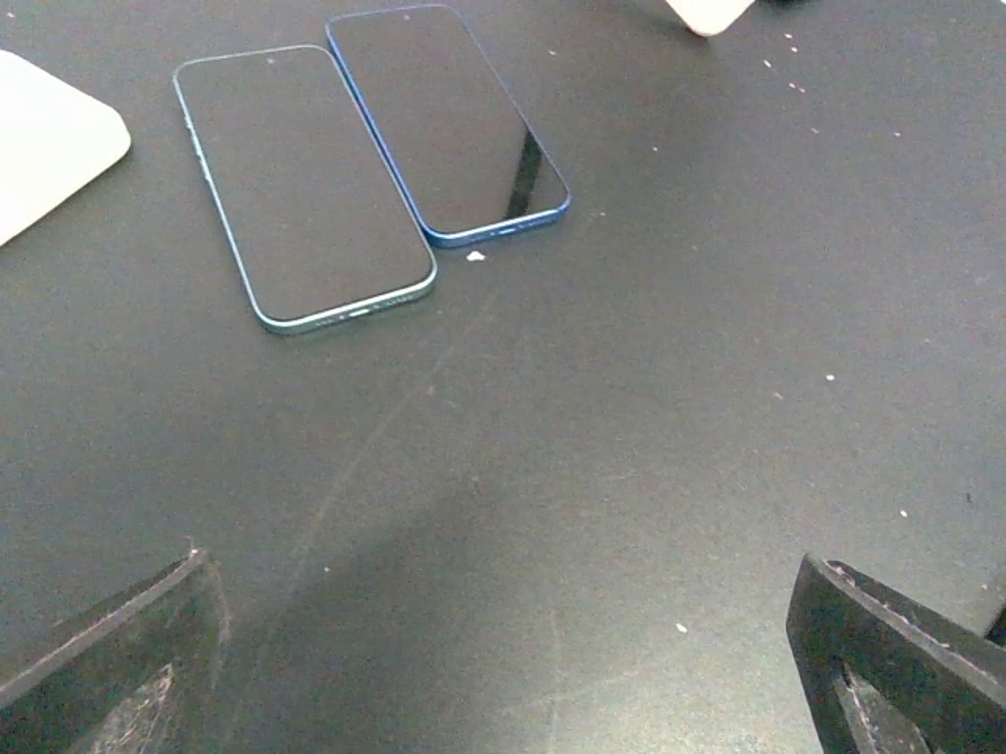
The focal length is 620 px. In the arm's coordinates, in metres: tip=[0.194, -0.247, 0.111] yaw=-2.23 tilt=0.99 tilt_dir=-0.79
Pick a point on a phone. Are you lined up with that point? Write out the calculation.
Phone: at (330, 247)
Going straight down, the gripper lands at: (442, 666)
Offset right in the image ≈ -0.054 m
Offset up in the image ≈ 0.151 m
Image right, in the arm's axes = (cos(yaw), sin(yaw)) = (cos(-2.23), sin(-2.23)) = (-0.612, -0.790)
Image up, in the arm's axes = (-sin(yaw), cos(yaw)) = (0.790, -0.612)
Move = offset right × image right + offset up × image up = -0.054 × (-0.612, -0.790) + 0.151 × (0.790, -0.612) = (0.152, -0.050) m
Goal = tip + move = (0.194, -0.247) + (0.152, -0.050) = (0.346, -0.297) m
Length of the move = √(0.152² + (-0.050)²) = 0.160 m
Lined up (within 0.02 m)? 0.160 ≥ 0.02, so no
